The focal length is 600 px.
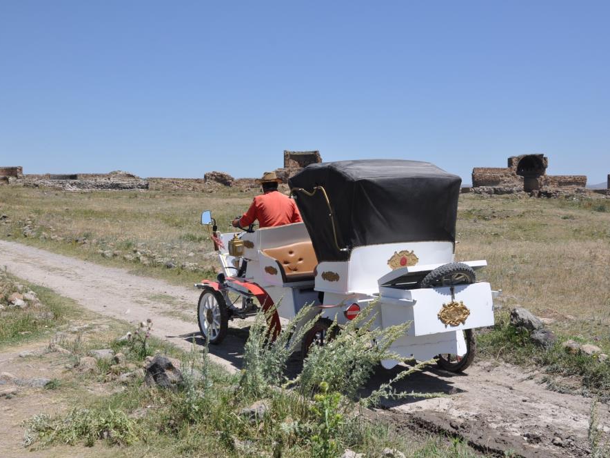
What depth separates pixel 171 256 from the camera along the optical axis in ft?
51.8

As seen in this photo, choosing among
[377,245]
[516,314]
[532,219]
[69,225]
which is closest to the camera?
[377,245]

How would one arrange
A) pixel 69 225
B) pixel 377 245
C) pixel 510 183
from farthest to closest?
1. pixel 510 183
2. pixel 69 225
3. pixel 377 245

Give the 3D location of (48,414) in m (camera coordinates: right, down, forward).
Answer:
(-2.04, 1.48, 4.80)

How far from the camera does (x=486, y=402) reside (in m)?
6.01

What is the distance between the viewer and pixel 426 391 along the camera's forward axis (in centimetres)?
642

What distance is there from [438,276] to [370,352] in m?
1.47

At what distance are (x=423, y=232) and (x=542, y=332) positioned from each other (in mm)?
2238

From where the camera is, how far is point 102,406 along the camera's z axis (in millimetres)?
5008

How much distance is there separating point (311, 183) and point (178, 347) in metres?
2.92

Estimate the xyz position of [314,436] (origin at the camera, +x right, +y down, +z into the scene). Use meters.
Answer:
(0.06, 1.32, 3.85)

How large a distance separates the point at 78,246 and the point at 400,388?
555 inches

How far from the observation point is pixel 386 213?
637 centimetres

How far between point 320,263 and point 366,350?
147 centimetres

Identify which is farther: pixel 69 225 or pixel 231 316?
pixel 69 225

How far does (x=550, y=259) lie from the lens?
1534 centimetres

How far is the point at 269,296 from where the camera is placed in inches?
300

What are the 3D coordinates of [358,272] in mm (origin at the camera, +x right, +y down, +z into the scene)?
(556, 458, 6300)

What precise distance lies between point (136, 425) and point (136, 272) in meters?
10.2

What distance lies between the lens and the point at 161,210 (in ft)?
104

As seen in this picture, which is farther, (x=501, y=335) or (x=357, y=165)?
(x=501, y=335)

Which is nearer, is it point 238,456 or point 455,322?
point 238,456

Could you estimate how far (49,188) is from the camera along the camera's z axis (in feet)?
142
